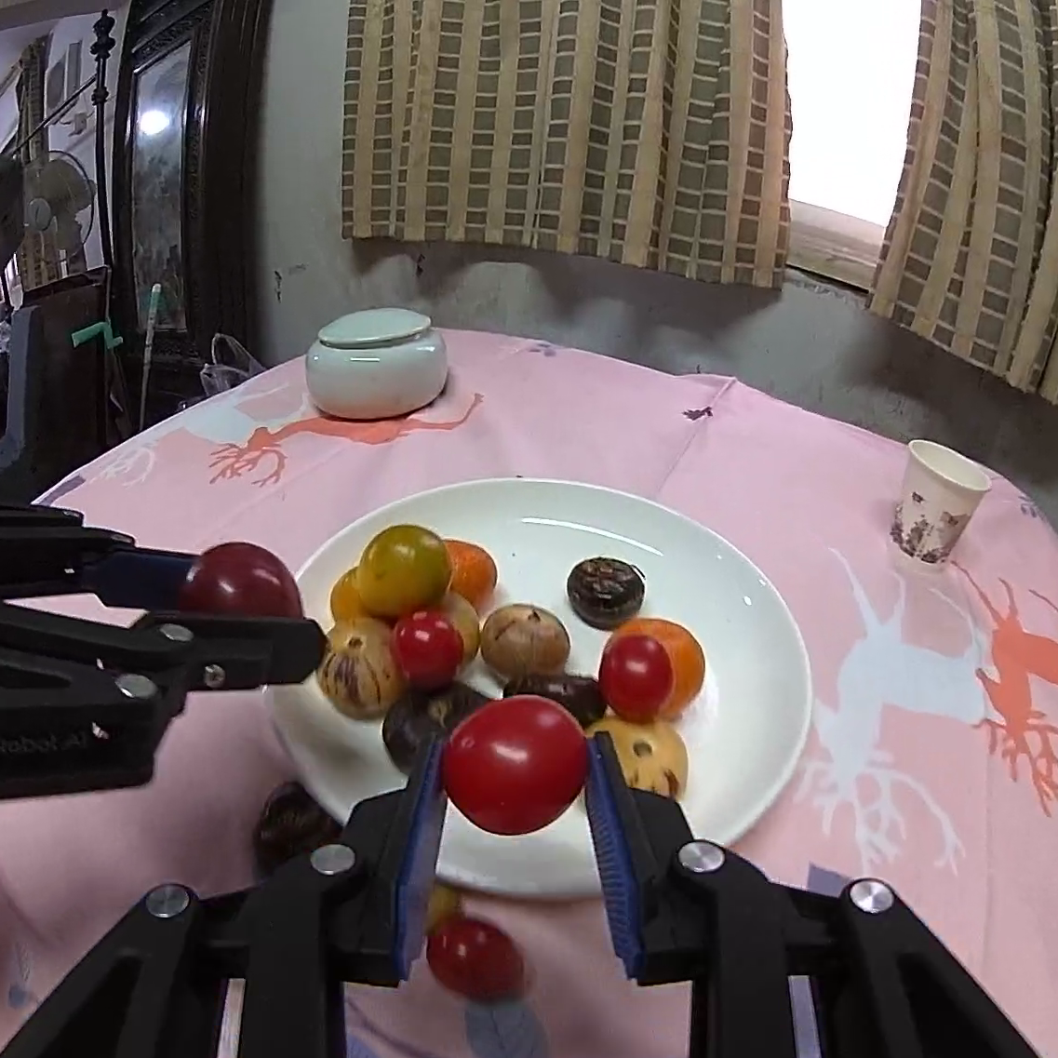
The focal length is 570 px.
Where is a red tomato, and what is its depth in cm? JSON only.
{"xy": [515, 763], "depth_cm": 10.7}
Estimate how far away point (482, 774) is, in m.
0.108
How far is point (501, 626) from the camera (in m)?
0.250
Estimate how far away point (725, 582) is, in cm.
30.5
